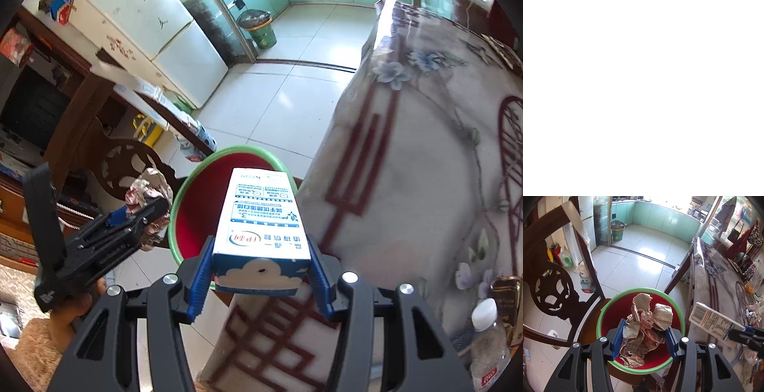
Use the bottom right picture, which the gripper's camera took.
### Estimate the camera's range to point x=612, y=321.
I'd estimate 29.6 cm.

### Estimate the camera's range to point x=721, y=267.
I'd estimate 36.9 cm.

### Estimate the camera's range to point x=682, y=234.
I'd estimate 199.4 cm.

